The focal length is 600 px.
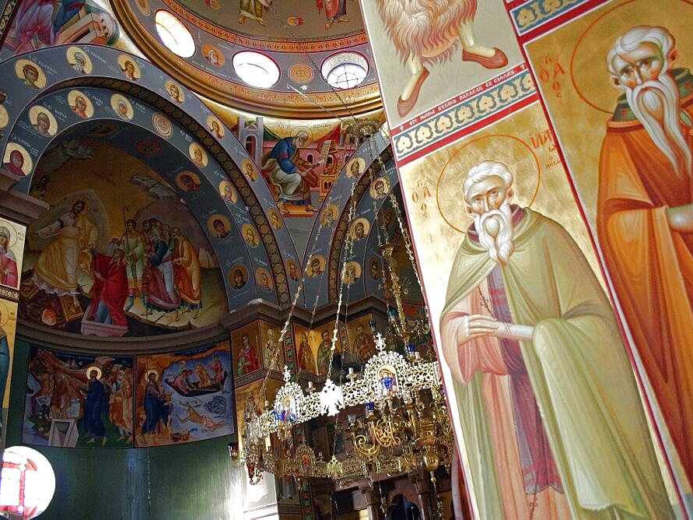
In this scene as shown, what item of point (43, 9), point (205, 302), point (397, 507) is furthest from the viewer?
point (205, 302)

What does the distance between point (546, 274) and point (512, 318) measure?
0.39 meters

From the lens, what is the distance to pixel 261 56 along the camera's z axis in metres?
14.5

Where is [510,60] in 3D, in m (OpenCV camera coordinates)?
(1.30, -1.58, 4.81)

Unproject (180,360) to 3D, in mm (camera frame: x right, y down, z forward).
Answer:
(-3482, 2100, 12666)

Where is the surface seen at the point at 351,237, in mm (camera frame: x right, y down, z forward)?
(122, -501, 13666)

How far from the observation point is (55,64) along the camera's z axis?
9497 mm

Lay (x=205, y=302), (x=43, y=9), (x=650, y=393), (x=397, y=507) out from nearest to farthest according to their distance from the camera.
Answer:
(x=650, y=393), (x=43, y=9), (x=397, y=507), (x=205, y=302)

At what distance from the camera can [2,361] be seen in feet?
23.8

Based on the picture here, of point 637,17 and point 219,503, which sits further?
point 219,503

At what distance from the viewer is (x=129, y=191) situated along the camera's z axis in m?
12.9

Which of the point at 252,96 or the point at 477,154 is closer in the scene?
the point at 477,154

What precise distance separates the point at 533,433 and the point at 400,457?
4.28 meters

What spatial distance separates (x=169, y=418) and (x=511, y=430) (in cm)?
939

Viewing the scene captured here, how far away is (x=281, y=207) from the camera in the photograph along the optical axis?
538 inches

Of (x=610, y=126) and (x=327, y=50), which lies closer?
(x=610, y=126)

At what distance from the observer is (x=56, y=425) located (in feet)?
35.4

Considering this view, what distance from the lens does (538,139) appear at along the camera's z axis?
4.57 metres

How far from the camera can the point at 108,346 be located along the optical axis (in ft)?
39.4

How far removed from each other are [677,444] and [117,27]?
10.9m

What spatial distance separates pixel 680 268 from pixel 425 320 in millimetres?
7716

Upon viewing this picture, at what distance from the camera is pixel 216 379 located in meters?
12.5

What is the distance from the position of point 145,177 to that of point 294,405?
277 inches
